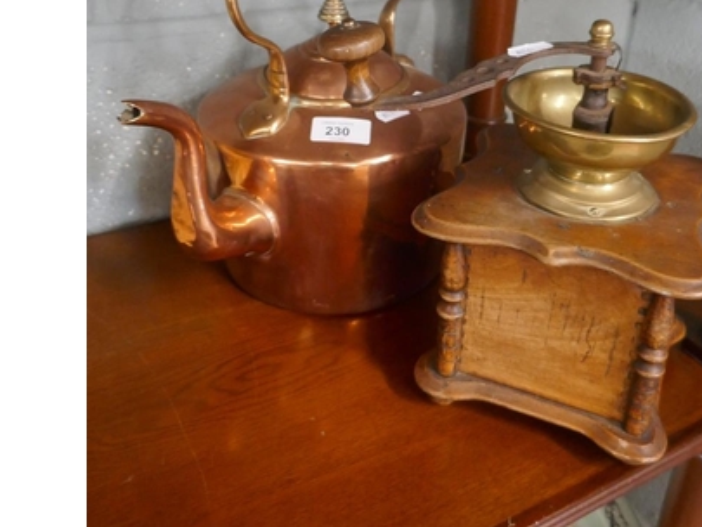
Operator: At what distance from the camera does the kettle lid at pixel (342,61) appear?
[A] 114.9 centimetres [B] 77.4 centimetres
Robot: B
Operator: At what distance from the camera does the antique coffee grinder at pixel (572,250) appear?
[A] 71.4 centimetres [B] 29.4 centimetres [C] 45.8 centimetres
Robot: A
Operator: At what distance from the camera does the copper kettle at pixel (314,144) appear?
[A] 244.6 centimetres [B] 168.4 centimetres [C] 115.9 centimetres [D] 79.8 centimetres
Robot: D
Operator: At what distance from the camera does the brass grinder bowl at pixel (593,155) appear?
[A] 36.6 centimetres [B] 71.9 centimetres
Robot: B
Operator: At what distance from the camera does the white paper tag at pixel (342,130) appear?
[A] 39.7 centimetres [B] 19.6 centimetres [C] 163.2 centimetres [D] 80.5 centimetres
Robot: D
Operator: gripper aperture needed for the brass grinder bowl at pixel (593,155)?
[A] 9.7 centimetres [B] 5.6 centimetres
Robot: A
